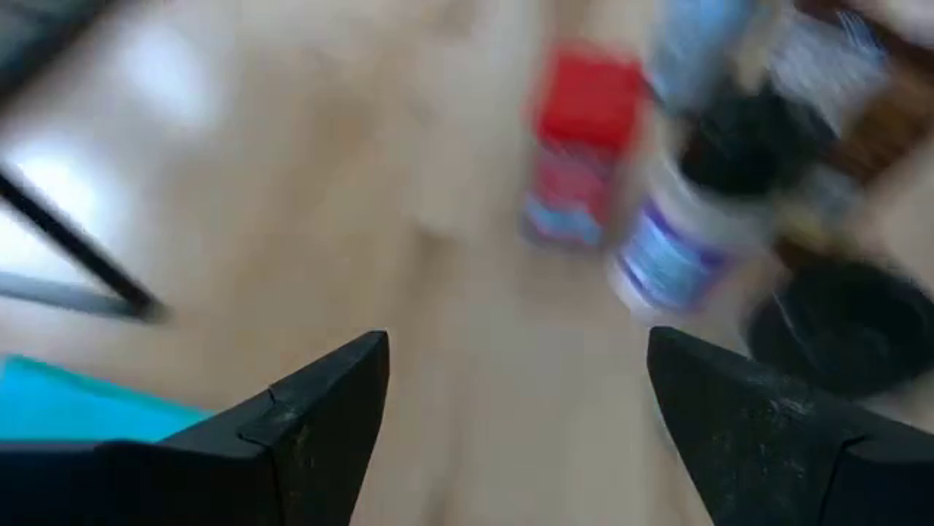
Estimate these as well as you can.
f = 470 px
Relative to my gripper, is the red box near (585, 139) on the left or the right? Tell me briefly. My answer: right.
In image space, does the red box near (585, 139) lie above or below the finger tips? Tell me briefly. The red box near (585, 139) appears above the finger tips in the photo.
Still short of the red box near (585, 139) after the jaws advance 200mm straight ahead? no
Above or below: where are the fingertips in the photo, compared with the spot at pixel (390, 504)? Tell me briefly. The fingertips appear above the spot at pixel (390, 504) in the photo.
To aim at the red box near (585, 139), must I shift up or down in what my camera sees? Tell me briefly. Nudge it up.
